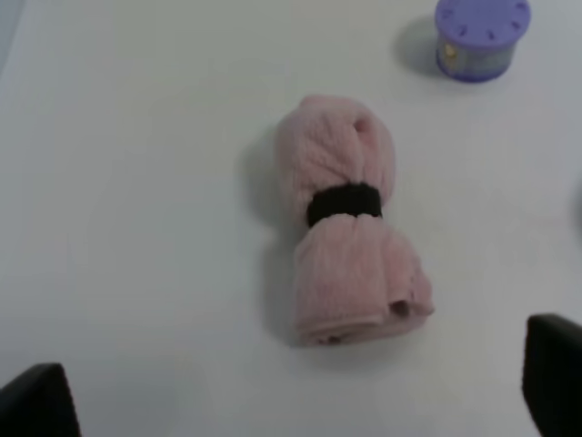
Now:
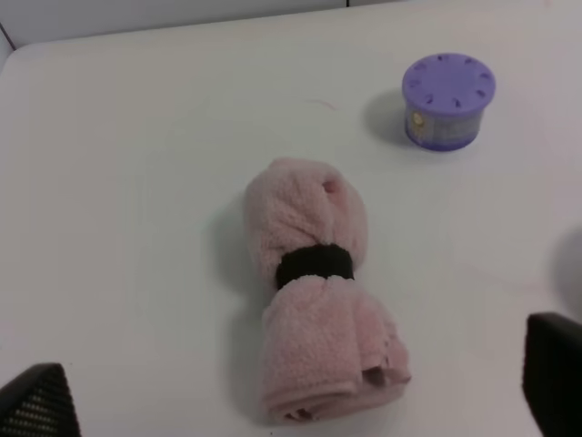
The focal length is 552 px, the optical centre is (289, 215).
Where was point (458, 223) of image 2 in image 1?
[486, 158]
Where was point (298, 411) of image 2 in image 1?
[328, 338]
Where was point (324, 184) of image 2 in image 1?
[354, 124]
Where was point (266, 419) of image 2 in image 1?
[299, 342]
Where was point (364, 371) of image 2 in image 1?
[390, 305]
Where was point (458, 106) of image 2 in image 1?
[492, 38]
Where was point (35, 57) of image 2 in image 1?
out of view
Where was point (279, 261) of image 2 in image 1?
[311, 199]
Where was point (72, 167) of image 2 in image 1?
[105, 99]
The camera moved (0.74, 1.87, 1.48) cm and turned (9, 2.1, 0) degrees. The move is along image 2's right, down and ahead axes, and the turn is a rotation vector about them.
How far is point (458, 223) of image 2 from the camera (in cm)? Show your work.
Match in image 1: (486, 158)
Lens distortion: small
Without the rotation = (486, 158) rotated by (-9, -2.1, 0) degrees = (463, 245)
Parallax in y = 245 - 223 = 22 px
Pixels from centre = 245 - 215 = 30 px
Depth = (focal length × move down - pixels from centre × move ahead) / parallax = (552 × 1.87 - 30 × 1.48) / 22 = (1032.24 - 44.4) / 22 = 987.84 / 22 = 44.9 cm
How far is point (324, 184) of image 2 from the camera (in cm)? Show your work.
Match in image 1: (354, 124)
Lens distortion: small
Without the rotation = (354, 124) rotated by (-9, -2.1, 0) degrees = (333, 212)
Parallax in y = 212 - 184 = 28 px
Pixels from centre = 212 - 215 = -3 px
Depth = (focal length × move down - pixels from centre × move ahead) / parallax = (552 × 1.87 - (-3) × 1.48) / 28 = (1032.24 - (-4.44)) / 28 = 1036.68 / 28 = 37.0 cm
